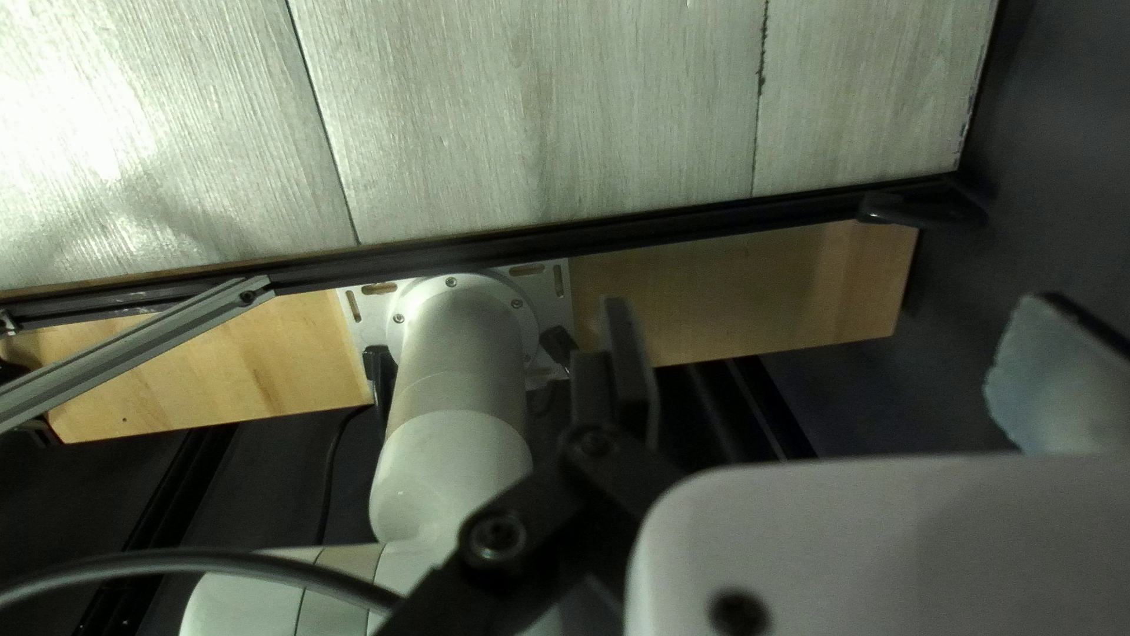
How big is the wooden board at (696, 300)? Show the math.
True size: about 28.5 cm
Opposite edges: (575, 317), (905, 273)
Size in pixels = sqrt((905 - 575)^2 + (317 - 273)^2) = 333 px
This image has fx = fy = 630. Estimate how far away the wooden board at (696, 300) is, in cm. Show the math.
Depth = focal length * true size / size in pixels = 630 * 28.5 / 333 = 53.9 cm
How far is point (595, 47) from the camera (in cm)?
42.3
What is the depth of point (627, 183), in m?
0.478
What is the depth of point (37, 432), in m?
0.562
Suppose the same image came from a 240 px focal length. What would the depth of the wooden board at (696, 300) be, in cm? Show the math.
Depth = focal length * true size / size in pixels = 240 * 28.5 / 333 = 20.5 cm
